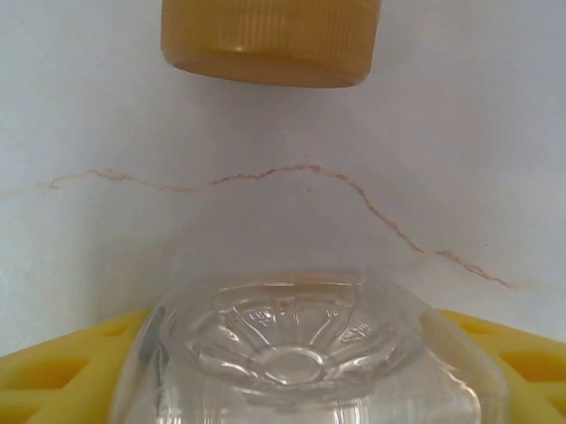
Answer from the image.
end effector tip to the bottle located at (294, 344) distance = 0.4 centimetres
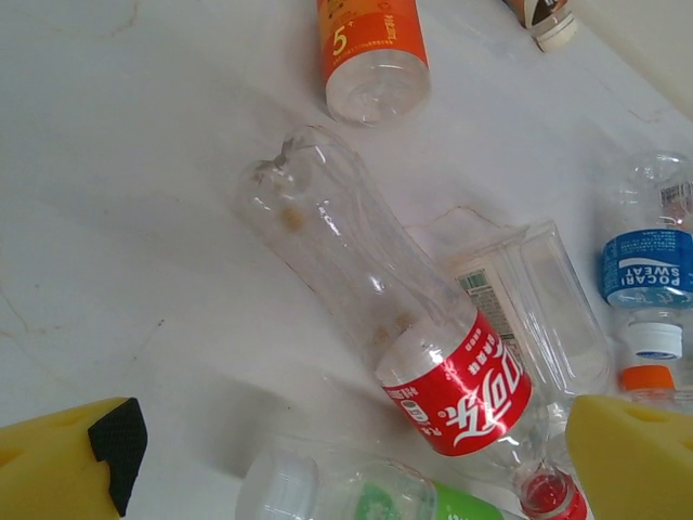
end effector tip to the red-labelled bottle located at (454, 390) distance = 10.7 centimetres
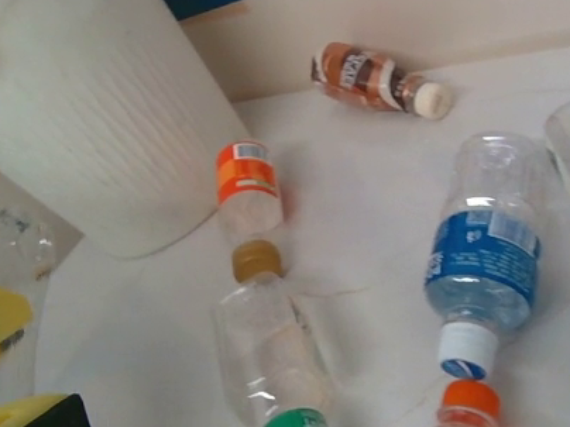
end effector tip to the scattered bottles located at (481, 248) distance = 22.5 centimetres
